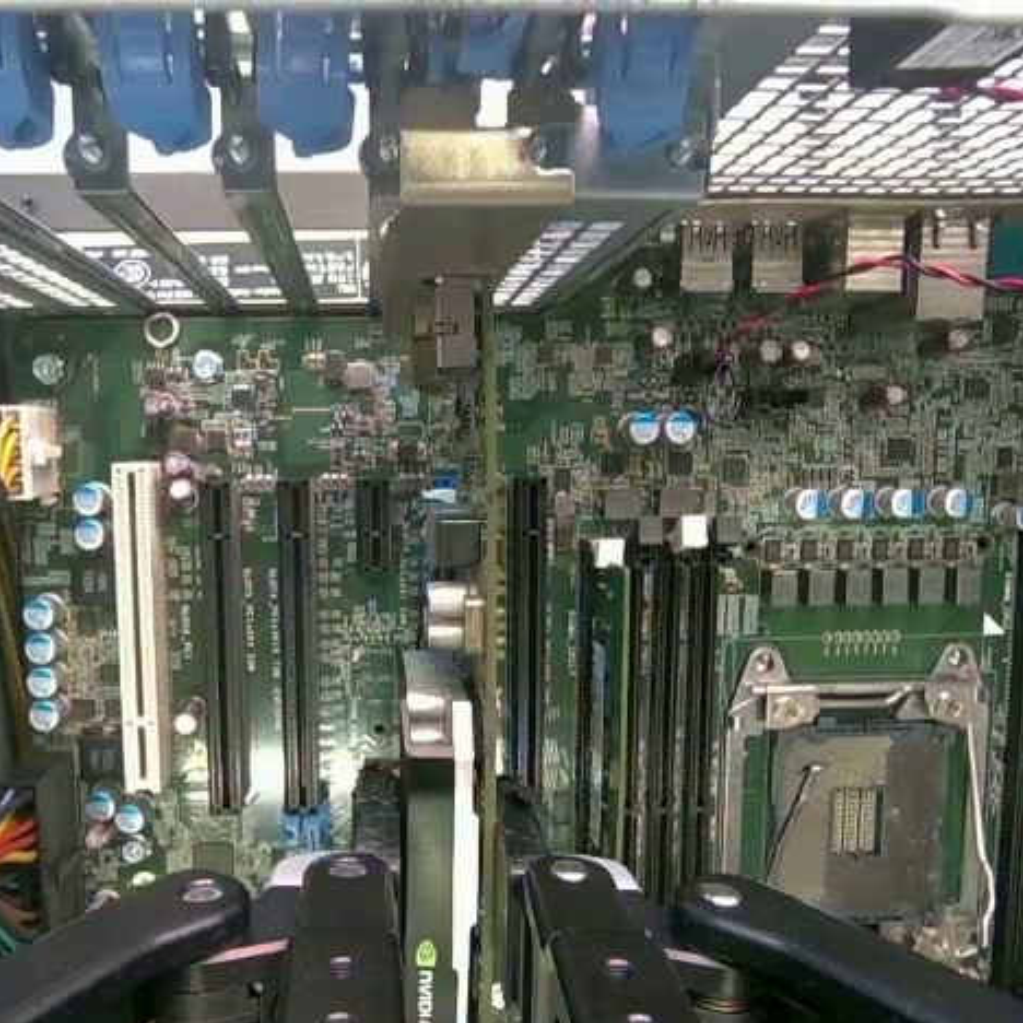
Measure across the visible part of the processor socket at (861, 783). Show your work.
Actual size ≈ 7.3 cm
Edge pixels: (723, 785), (972, 783)
Apparent size = √((972 - 723)² + (785 - 783)²) = 249 px
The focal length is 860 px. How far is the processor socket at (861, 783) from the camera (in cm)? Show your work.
Distance from the camera = focal length · actual size / apparent size = 860 · 7.3 / 249 = 25.2 cm
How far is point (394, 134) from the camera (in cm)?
11.7
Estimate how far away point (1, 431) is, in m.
0.201
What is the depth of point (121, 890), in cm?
23.9
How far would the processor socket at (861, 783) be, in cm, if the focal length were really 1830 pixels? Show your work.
Distance from the camera = focal length · actual size / apparent size = 1830 · 7.3 / 249 = 53.7 cm
